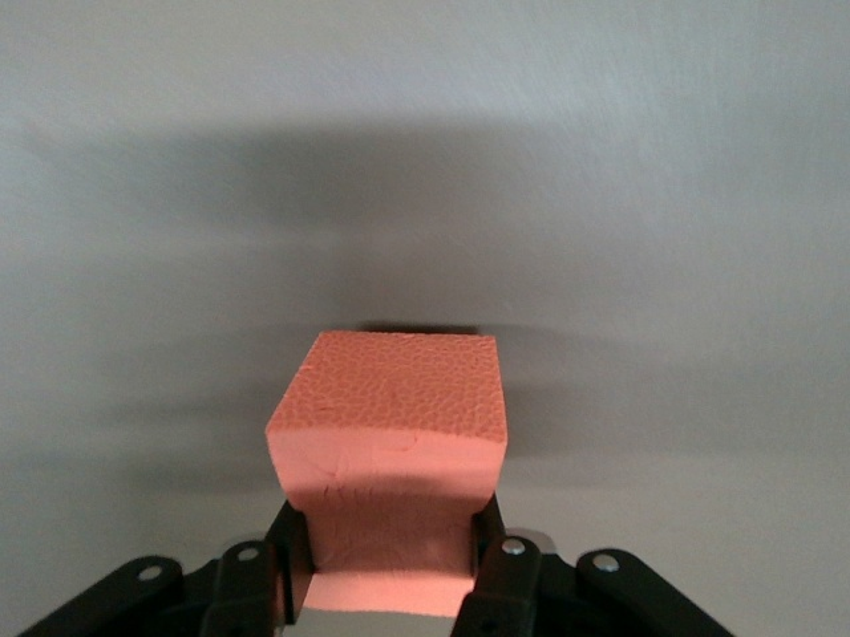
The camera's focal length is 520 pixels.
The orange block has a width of five centimetres.
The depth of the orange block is twelve centimetres.
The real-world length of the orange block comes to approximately eight centimetres.
